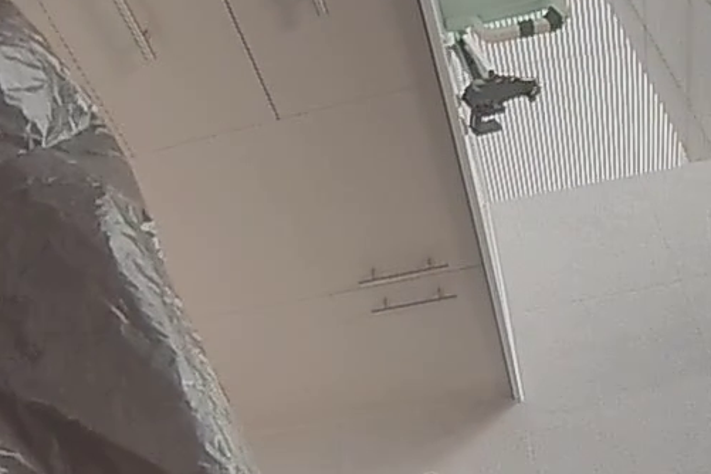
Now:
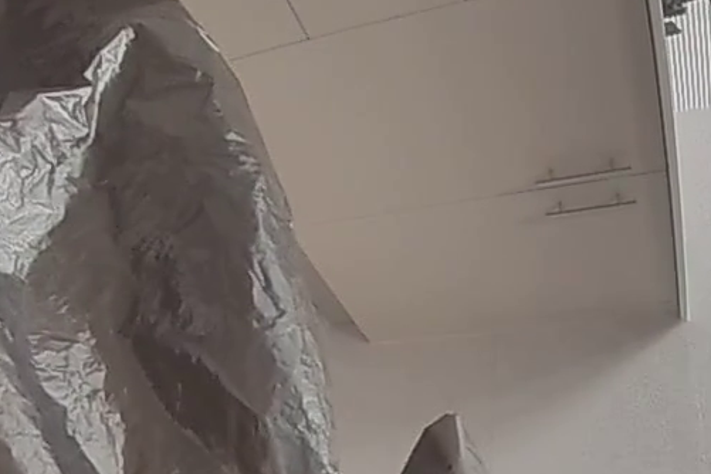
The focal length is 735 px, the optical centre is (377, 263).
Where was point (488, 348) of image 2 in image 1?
[333, 437]
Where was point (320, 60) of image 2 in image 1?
[145, 175]
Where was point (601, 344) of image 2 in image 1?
[440, 428]
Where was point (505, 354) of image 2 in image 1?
[349, 442]
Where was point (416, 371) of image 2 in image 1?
[264, 463]
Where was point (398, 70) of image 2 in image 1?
[219, 183]
